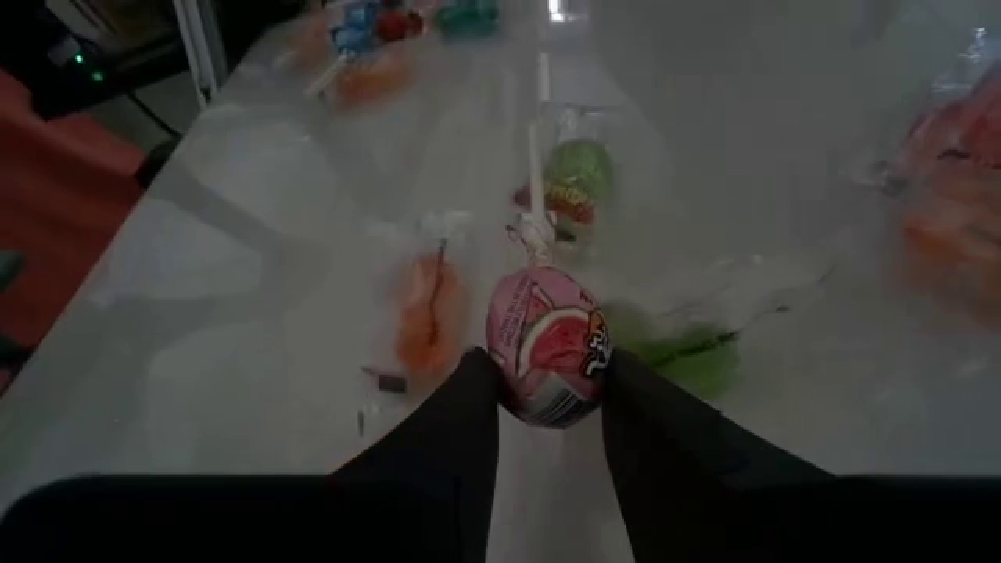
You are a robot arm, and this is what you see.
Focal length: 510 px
Prompt: I need the length of the pink lollipop @ (545, 360). In centimeters, please. Return JSON.
Response: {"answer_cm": 3.2}

Prompt: How far off is the pink lollipop @ (545, 360) from the orange sweet @ (426, 301)? In centimeters, please. Return JSON.
Response: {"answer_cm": 7.6}

Prompt: For a 5.6 centimetres opening, is the pink lollipop @ (545, 360) narrow enough? Return JSON.
Response: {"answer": true}

Prompt: Depth-wise, which is further back, the green lollipop @ (579, 179) or the pink lollipop @ (545, 360)? Return JSON.
Response: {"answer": "green lollipop"}

Prompt: How far off is the orange sweet from whoever took this picture? In centimeters, please. Return JSON.
Response: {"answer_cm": 16.3}

